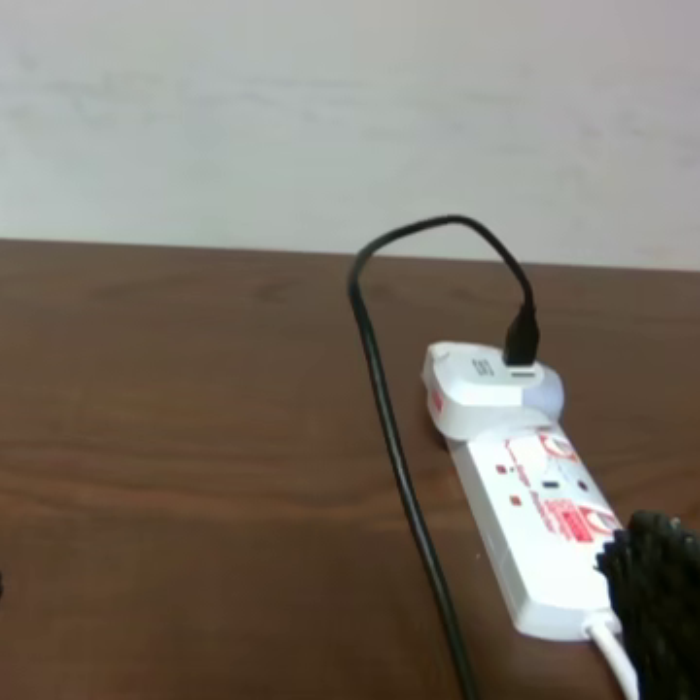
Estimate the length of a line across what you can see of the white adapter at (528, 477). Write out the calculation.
Real span ≈ 15.6 cm
Endpoints: (476, 344), (590, 634)
Span in pixels = √((590 - 476)² + (634 - 344)²) = 312 px
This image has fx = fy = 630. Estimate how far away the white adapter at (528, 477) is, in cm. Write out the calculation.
Distance from the camera = focal length × real span / span in pixels = 630 × 15.6 / 312 = 31.5 cm
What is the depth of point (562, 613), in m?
0.262
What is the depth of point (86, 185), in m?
0.587
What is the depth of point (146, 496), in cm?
33.1
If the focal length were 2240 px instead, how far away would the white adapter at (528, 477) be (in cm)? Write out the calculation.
Distance from the camera = focal length × real span / span in pixels = 2240 × 15.6 / 312 = 112.0 cm
